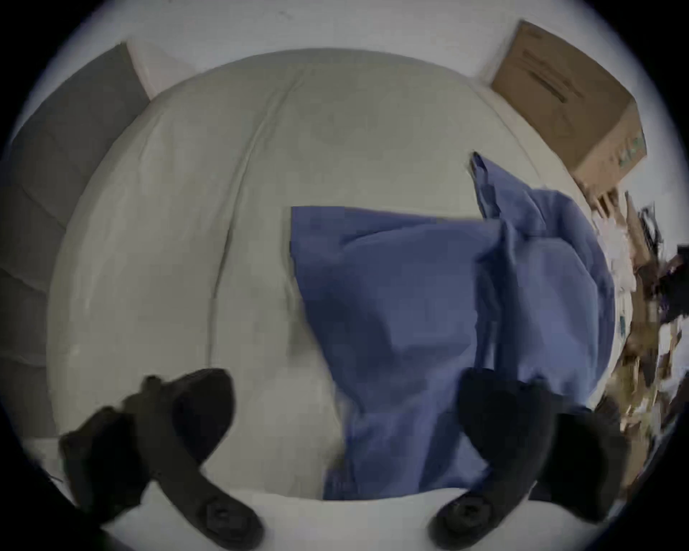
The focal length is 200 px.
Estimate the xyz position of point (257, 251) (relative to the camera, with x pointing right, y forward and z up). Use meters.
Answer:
(-0.062, 0.137, 0.018)

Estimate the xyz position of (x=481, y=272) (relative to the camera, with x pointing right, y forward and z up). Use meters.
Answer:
(0.117, 0.150, 0.004)

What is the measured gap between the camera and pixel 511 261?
144 millimetres

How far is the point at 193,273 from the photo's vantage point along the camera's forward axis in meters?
0.127

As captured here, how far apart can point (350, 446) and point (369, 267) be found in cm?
12.2

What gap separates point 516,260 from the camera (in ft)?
0.481

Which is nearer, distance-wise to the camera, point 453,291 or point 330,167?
point 453,291

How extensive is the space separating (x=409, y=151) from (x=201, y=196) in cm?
21.1

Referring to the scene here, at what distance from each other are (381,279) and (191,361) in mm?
144

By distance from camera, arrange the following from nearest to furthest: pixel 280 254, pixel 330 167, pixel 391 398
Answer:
pixel 391 398
pixel 280 254
pixel 330 167

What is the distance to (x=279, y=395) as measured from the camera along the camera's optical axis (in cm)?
10.7

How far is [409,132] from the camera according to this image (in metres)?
0.194

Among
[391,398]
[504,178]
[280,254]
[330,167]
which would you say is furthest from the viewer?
[504,178]

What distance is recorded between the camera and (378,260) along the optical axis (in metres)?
0.139

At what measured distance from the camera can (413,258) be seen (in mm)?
143

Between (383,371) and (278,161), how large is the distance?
0.635 ft

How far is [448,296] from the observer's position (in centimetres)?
13.7

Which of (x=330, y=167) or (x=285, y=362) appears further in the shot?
(x=330, y=167)

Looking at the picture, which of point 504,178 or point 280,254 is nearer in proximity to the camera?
point 280,254

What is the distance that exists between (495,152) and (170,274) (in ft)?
1.348

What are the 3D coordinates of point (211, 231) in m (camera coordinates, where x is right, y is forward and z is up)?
(-0.107, 0.139, 0.036)

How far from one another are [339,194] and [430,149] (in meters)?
0.129

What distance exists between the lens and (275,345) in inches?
4.62
